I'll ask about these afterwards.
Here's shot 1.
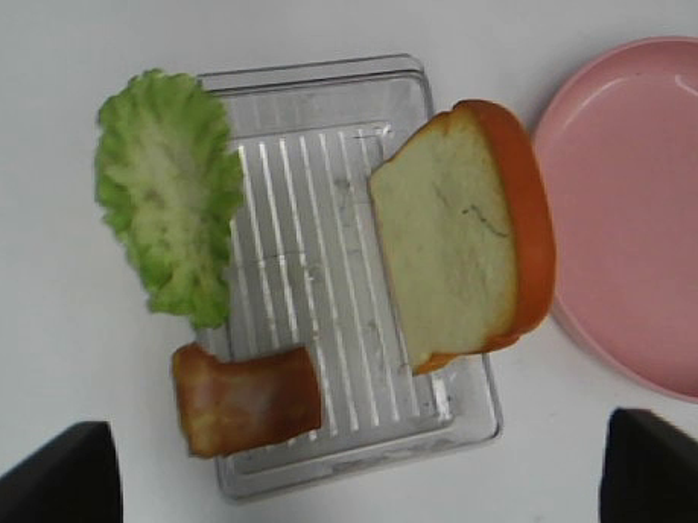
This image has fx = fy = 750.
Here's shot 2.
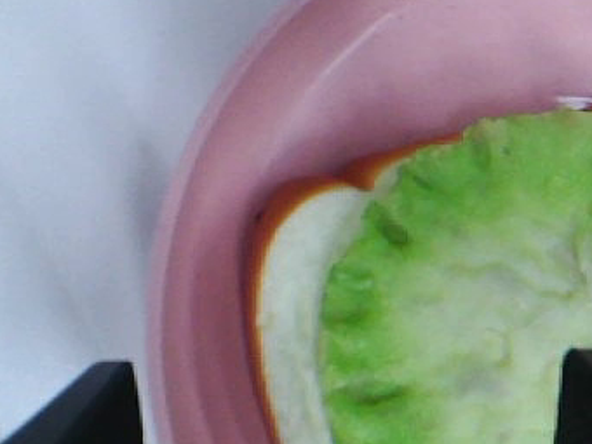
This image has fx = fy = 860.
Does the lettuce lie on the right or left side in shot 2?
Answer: right
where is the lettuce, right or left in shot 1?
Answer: left
